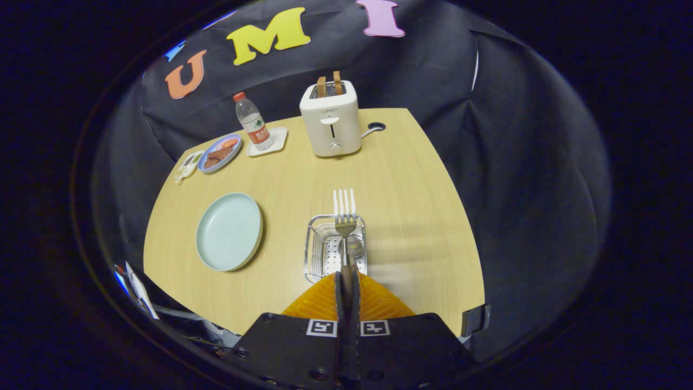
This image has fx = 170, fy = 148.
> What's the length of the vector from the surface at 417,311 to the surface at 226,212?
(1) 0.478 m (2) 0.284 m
(1) 0.478 m
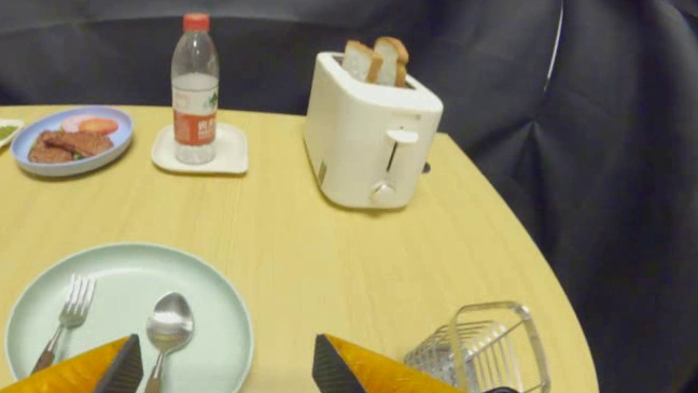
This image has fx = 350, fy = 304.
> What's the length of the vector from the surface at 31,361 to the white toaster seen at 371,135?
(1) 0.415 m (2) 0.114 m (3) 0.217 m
(1) 0.415 m
